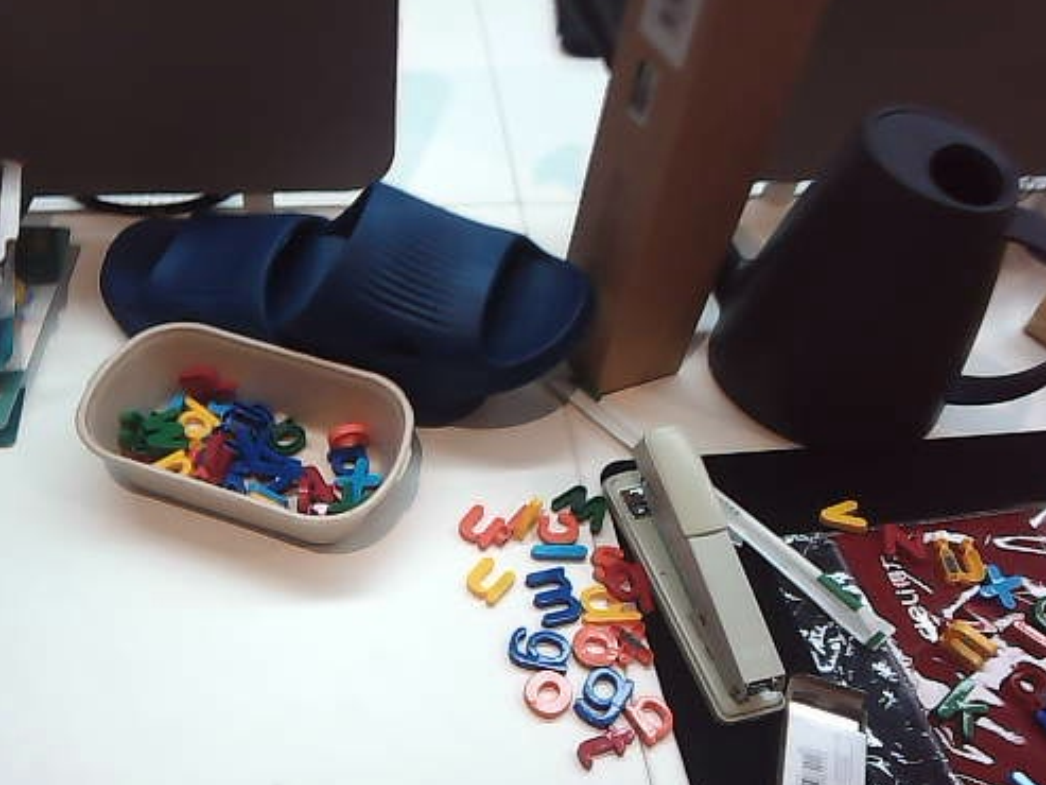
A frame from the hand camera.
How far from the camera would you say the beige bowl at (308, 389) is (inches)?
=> 23.3 inches
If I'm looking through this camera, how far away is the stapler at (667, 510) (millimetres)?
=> 518 millimetres
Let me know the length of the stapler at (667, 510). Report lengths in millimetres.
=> 153 millimetres
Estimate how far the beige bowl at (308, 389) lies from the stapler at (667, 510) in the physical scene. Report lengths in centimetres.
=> 22.5 centimetres
